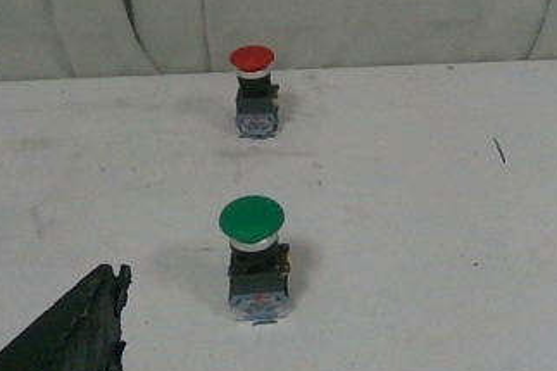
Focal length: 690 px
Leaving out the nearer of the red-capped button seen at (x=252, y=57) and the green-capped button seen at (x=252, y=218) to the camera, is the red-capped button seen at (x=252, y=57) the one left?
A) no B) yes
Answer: B
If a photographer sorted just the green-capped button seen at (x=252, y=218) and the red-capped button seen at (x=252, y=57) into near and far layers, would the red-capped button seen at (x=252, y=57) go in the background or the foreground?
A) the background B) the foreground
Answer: A
